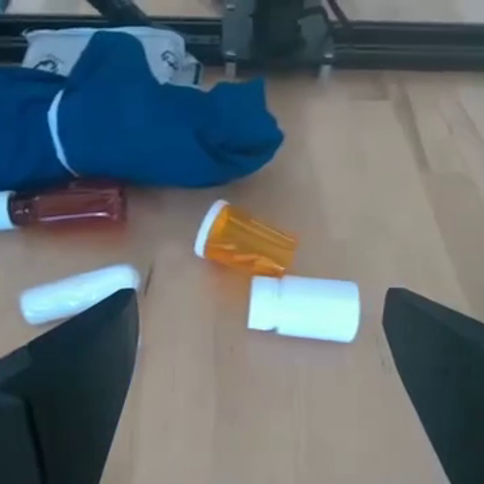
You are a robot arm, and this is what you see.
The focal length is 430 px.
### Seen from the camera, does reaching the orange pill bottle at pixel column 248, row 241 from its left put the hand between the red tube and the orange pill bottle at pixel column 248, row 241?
yes

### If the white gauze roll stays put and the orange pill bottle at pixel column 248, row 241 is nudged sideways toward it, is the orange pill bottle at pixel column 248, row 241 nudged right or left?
left

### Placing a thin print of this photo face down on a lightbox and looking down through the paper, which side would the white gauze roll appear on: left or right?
right

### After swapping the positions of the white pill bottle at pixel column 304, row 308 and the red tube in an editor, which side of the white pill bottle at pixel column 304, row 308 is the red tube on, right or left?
right

